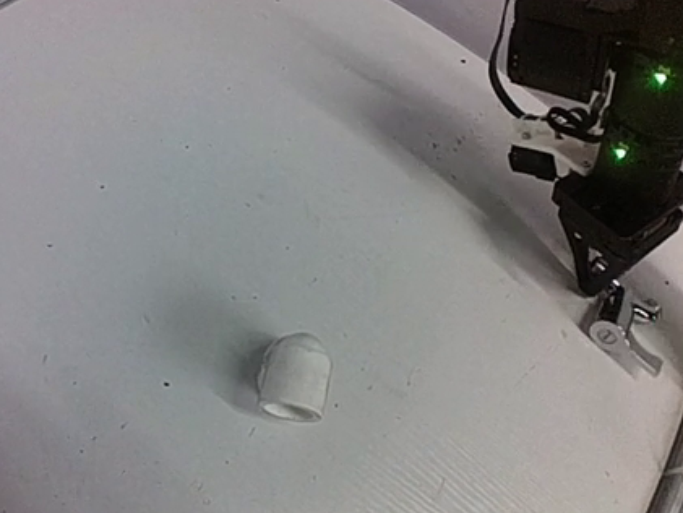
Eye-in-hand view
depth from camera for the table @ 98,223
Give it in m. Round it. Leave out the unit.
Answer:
0.34
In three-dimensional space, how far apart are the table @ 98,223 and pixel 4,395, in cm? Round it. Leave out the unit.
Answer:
13
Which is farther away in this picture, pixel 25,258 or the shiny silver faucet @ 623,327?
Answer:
shiny silver faucet @ 623,327
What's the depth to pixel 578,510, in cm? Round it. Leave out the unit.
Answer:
32
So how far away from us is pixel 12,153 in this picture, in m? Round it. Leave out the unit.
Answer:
0.35
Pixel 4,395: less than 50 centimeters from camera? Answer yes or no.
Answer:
Yes.
